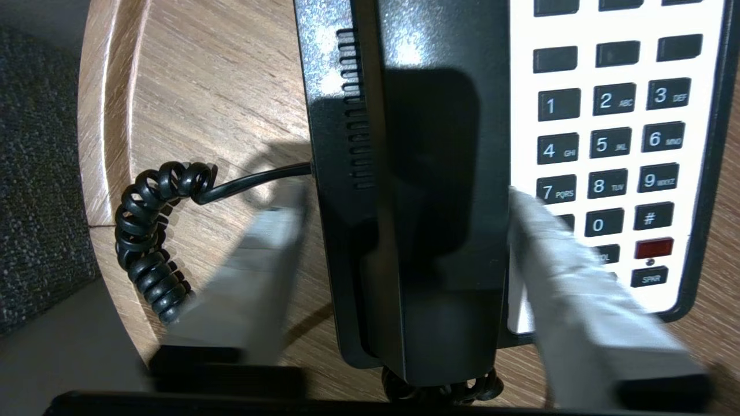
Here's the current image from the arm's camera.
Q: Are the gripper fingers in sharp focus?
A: No, the gripper fingers look blurry.
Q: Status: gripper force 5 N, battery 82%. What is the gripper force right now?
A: The gripper force is 5 N.
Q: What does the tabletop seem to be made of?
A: Wood or wood-look laminate
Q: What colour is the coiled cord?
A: Black
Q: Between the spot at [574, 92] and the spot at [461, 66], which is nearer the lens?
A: the spot at [461, 66]
